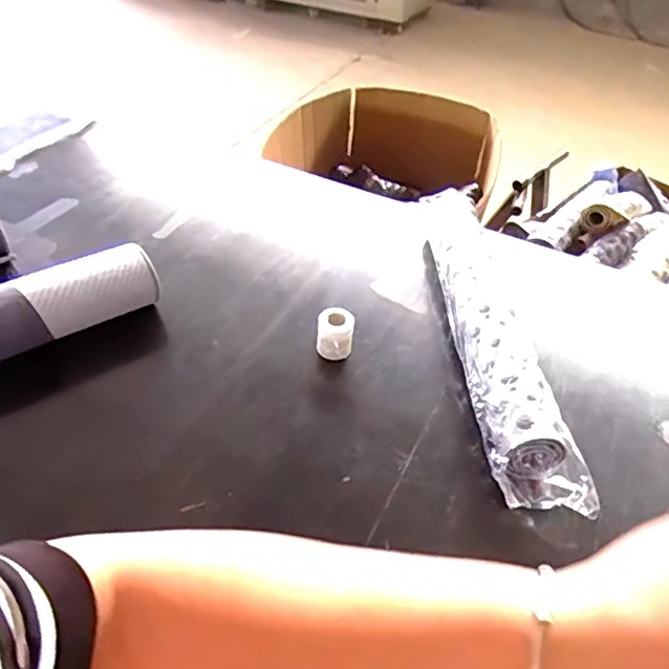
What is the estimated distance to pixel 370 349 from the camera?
0.983m

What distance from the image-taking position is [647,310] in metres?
1.176

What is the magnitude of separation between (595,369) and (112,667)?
2.916 ft

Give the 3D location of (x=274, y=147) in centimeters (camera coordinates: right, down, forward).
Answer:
(-17.3, -53.8, 172.0)

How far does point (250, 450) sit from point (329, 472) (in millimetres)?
112

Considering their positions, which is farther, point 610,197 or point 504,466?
point 610,197

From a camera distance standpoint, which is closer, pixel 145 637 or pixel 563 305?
pixel 145 637

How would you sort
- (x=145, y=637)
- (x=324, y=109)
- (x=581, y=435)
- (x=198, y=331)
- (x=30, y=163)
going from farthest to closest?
1. (x=324, y=109)
2. (x=30, y=163)
3. (x=198, y=331)
4. (x=581, y=435)
5. (x=145, y=637)

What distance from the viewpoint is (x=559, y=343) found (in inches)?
39.71

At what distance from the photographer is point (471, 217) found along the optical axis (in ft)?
3.895

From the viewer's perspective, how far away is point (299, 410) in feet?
2.881

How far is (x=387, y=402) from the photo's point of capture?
2.951 feet

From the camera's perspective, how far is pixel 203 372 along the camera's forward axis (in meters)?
0.907

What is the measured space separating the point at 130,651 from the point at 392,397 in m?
0.659

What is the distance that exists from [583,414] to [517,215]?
0.883 meters

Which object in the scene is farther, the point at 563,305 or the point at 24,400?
the point at 563,305

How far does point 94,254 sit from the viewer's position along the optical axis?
93.6cm

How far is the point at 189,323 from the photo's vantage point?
3.276 feet

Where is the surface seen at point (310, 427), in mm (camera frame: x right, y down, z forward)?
(-34, 133, 859)

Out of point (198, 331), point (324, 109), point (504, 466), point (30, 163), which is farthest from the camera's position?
point (324, 109)

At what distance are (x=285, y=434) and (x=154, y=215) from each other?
0.563 m

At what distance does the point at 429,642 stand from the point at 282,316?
2.486 ft

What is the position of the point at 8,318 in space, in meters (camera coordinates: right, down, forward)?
(-0.479, -0.024, 0.880)
